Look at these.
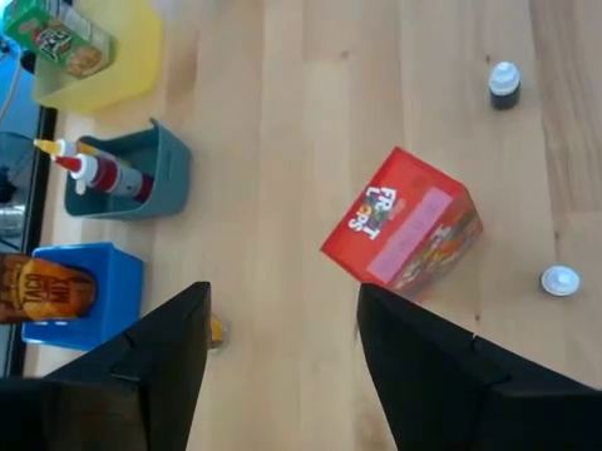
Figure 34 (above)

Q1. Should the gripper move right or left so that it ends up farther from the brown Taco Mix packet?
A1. Right.

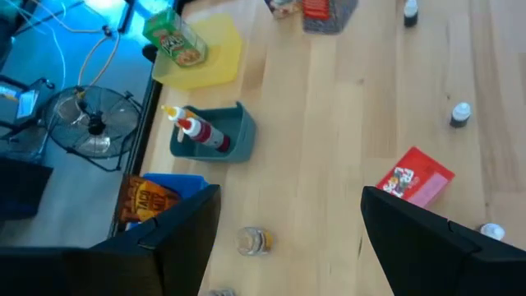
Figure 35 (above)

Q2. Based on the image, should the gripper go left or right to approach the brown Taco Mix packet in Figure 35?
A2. Left.

